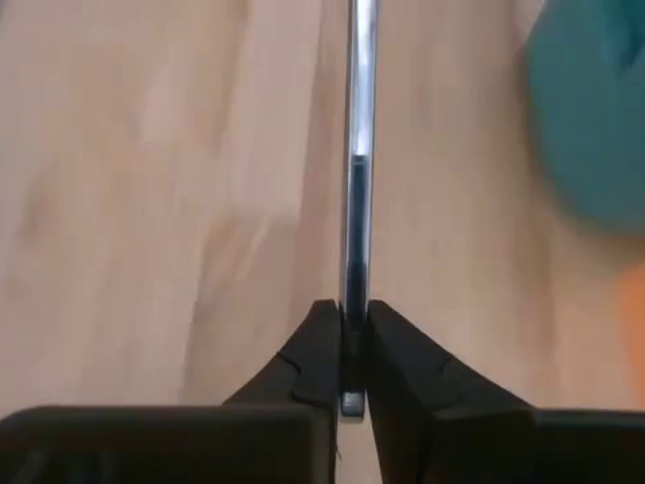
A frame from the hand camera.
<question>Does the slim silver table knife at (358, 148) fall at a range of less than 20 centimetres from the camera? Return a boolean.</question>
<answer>true</answer>
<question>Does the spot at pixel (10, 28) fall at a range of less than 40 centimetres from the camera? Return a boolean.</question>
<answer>true</answer>
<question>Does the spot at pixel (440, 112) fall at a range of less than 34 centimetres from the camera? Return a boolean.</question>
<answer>true</answer>
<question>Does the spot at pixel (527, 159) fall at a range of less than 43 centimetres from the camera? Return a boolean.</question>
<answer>true</answer>
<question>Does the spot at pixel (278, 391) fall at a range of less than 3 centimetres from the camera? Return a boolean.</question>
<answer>false</answer>
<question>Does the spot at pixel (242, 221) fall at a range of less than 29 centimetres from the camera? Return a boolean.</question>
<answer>true</answer>
